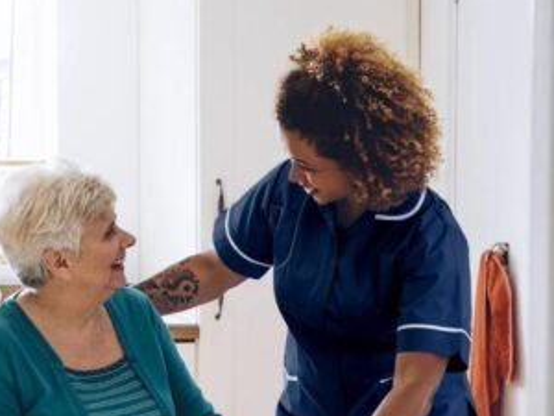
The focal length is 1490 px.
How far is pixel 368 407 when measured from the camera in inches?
101

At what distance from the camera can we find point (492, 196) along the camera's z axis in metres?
3.98

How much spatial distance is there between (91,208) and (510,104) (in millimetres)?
1690

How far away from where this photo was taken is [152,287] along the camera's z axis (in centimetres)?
284

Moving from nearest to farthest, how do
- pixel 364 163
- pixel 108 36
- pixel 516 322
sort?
1. pixel 364 163
2. pixel 516 322
3. pixel 108 36

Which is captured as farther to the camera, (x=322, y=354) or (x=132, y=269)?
(x=132, y=269)

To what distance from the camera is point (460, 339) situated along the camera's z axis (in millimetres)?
2495

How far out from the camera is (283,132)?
257cm

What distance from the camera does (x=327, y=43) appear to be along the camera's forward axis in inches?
102

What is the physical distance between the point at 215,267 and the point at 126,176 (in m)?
1.82

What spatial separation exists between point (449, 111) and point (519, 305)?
64cm

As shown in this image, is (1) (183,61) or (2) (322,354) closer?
(2) (322,354)

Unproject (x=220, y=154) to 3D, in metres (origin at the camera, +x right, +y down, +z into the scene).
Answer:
(-0.15, -0.15, 4.09)

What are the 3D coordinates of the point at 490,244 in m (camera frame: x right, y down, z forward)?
(0.57, 0.10, 3.99)

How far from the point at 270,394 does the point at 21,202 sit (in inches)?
69.6

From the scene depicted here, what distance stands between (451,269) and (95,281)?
60cm

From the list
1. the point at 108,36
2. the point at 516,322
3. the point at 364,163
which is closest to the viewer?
the point at 364,163

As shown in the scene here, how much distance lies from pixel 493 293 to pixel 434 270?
1.40 meters

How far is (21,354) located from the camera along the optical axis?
2.29m

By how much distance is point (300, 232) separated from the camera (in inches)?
103

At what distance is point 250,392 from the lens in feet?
13.4

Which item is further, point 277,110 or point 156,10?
point 156,10

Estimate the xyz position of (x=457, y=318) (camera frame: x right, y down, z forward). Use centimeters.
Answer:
(30, 19, 249)
